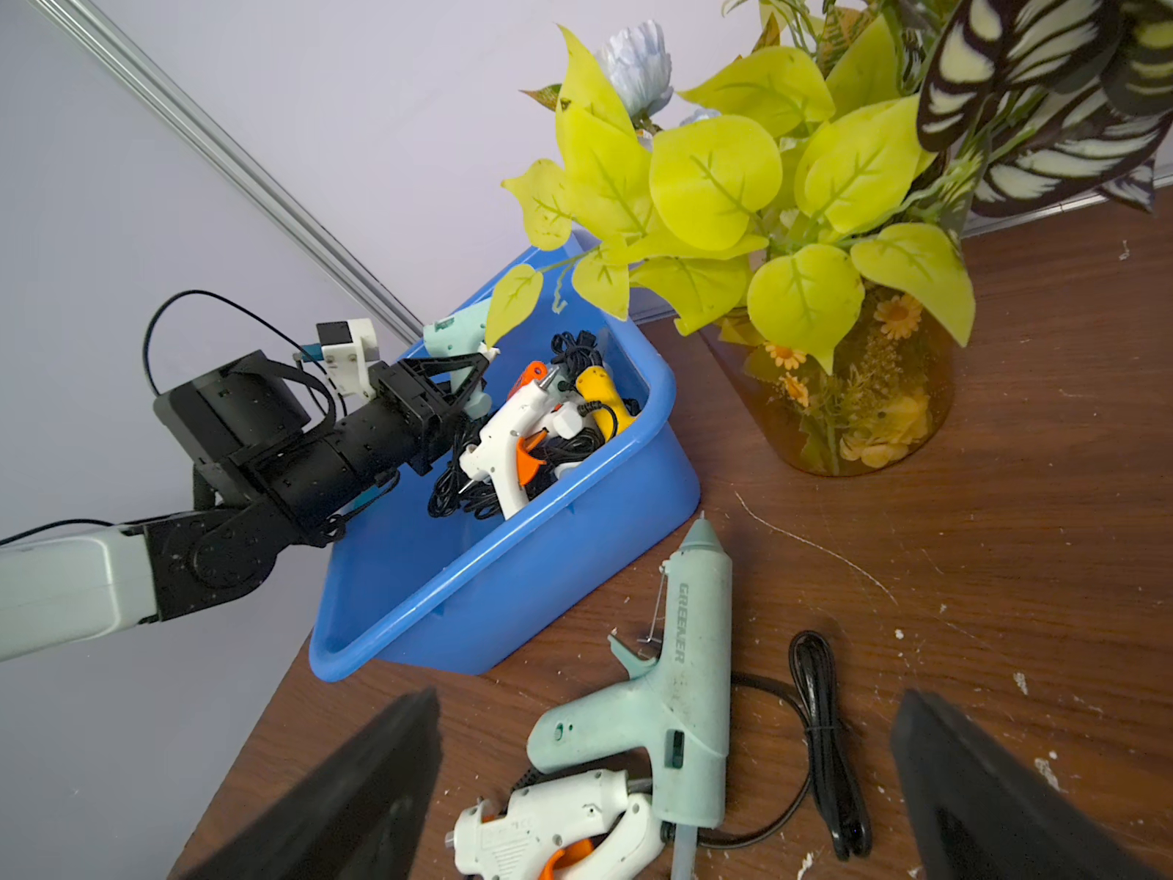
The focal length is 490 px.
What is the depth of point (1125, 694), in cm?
22.5
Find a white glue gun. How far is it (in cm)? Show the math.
Pixel: (563, 811)
Edge pixels: (455, 825), (660, 825)
Size in pixels = 660 - 455 = 205 px
True size ≈ 12.5 cm
Depth = focal length * true size / size in pixels = 490 * 12.5 / 205 = 29.9 cm
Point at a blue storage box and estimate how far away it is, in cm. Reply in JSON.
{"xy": [441, 594], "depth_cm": 31.8}
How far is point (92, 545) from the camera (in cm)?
28.3
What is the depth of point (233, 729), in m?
0.590
